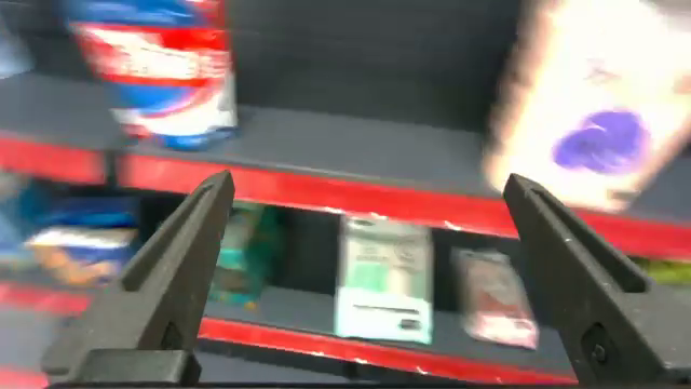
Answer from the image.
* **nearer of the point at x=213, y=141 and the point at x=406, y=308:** point at x=213, y=141
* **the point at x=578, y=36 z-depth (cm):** 28.3
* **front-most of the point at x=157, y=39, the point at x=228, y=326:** point at x=157, y=39
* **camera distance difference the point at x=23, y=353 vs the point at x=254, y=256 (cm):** 28.4
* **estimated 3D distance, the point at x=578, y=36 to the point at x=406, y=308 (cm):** 51.8
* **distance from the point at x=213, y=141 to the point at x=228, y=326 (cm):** 39.5
